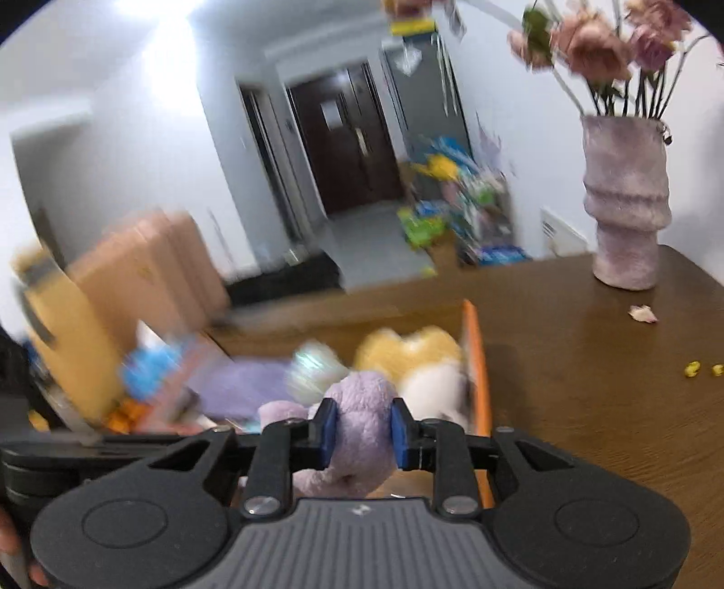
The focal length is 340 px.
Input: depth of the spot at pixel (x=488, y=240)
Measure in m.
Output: Roughly 1.8 m.
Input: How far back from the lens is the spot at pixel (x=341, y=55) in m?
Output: Roughly 3.3 m.
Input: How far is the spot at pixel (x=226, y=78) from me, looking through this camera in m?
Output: Roughly 2.3 m.
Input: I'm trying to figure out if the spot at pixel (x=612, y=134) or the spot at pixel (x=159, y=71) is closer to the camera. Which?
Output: The spot at pixel (x=612, y=134).
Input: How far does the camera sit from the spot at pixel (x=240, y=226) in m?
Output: Roughly 2.5 m.
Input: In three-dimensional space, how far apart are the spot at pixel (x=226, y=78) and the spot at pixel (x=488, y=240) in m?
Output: Roughly 2.8 m.
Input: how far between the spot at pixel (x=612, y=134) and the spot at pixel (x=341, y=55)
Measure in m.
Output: Roughly 4.5 m.
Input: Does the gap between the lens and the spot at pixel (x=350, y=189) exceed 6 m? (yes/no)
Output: No.
